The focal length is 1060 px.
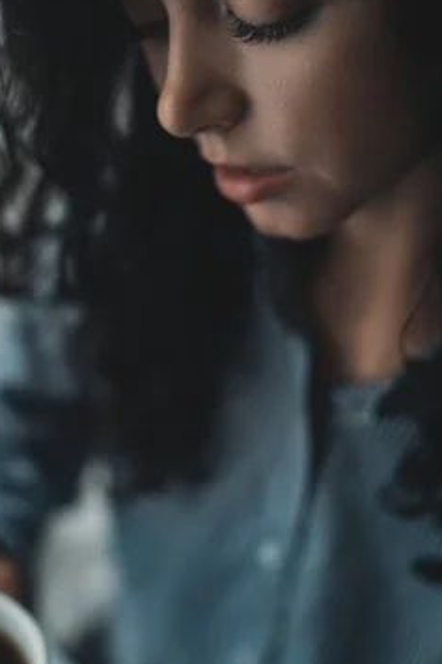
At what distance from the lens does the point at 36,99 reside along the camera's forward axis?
2.01 ft

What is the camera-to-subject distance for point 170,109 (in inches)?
20.4

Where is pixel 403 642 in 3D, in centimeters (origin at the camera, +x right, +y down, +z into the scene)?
(12, 21, 73)

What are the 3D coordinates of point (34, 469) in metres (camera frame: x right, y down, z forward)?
(-0.15, 0.11, 0.84)

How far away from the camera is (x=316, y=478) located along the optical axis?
2.37 ft

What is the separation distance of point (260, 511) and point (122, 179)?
26 cm

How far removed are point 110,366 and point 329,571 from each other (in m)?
0.22

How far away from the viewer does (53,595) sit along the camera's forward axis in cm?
95

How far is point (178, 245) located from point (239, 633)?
0.97 feet

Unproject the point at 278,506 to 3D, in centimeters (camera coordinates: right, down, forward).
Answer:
(4, 12, 74)

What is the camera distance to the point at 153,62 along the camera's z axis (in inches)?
22.3

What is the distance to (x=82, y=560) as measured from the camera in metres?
0.98

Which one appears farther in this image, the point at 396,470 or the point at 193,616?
the point at 193,616

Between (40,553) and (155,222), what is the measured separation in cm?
33

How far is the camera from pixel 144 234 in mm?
738

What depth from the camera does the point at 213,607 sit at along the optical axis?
0.81 metres

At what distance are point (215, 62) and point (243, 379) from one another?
0.32 m

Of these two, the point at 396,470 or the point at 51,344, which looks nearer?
the point at 396,470

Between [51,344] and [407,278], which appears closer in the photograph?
[407,278]

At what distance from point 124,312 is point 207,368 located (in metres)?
0.07

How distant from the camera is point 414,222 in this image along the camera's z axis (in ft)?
2.13
